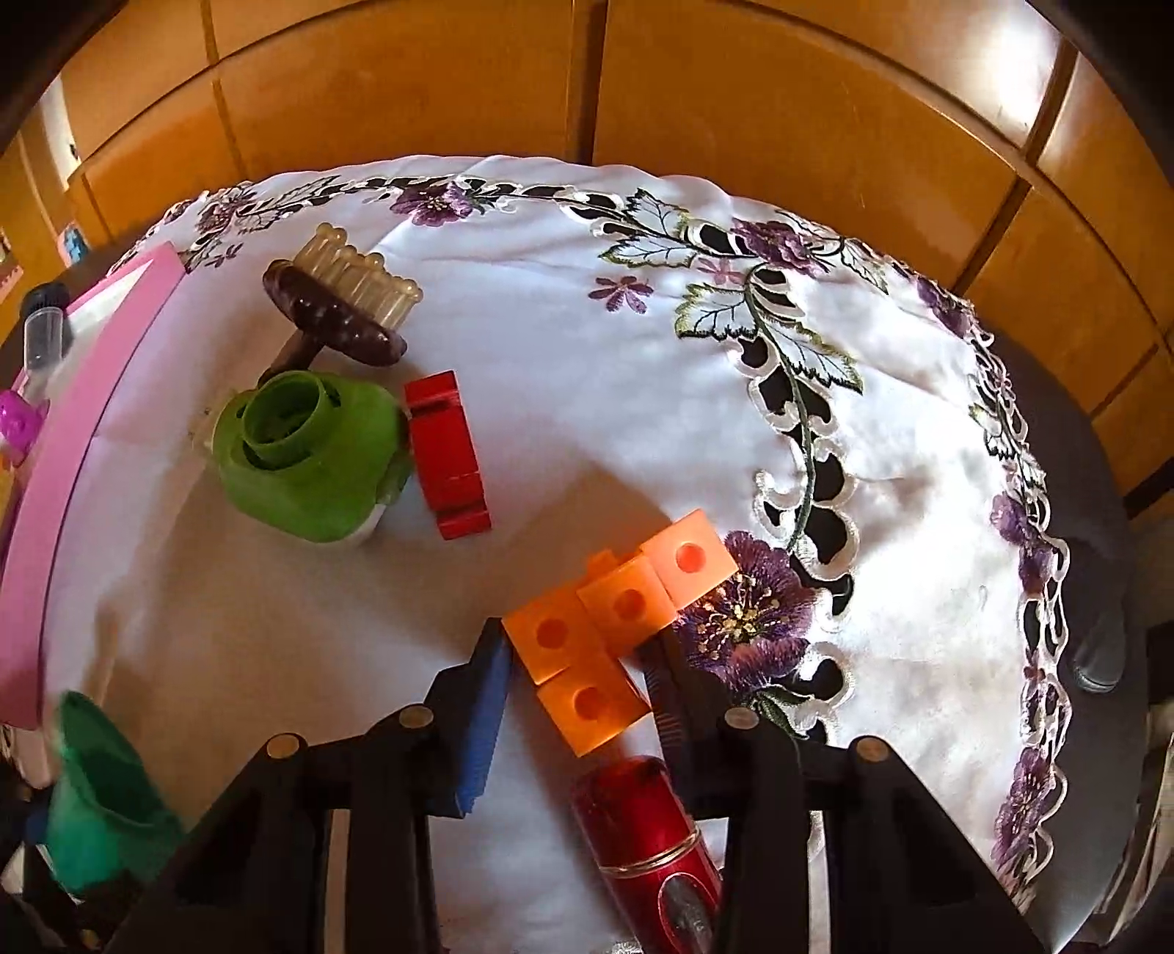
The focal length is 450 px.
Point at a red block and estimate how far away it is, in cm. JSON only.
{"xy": [446, 456], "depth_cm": 11.3}
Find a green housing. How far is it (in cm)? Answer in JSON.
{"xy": [309, 456], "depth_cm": 10.3}
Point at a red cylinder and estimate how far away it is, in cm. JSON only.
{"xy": [646, 830], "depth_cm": 8.2}
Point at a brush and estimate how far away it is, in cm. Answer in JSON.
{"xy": [338, 309], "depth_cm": 11.6}
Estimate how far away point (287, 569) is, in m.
0.12
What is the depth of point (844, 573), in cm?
13.6
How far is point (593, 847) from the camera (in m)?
0.08
